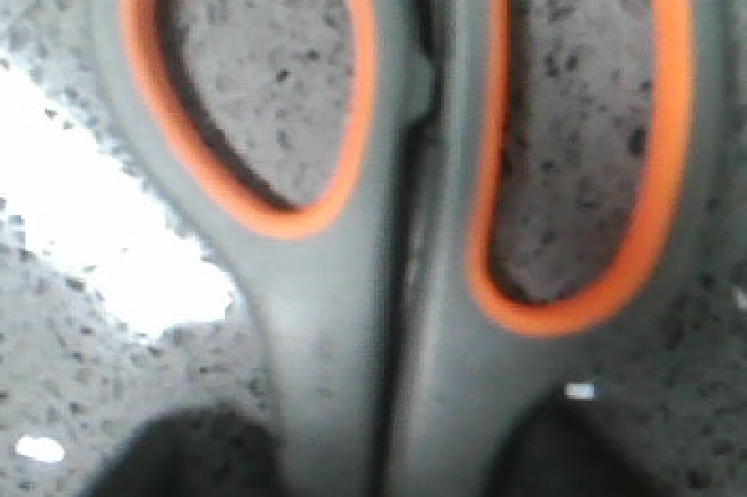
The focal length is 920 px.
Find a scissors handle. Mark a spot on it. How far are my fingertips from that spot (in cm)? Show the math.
Where the fingertips would meet: at (366, 481), depth ~ 11.7 cm
Scissors handle: at (486, 352), depth ~ 11.6 cm
Ahead = object depth - fingertip depth = 11.6 - 11.7 = -0.1 cm
Right of the fingertips ~ 1.5 cm
Down from the fingertips ~ -1.6 cm
Total distance = sqrt(ahead**2 + right**2 + down**2) = sqrt((-0.1)**2 + 1.5**2 + (-1.6)**2) = 2.2 cm
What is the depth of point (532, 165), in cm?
12.5
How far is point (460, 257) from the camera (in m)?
0.12
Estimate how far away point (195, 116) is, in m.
0.12
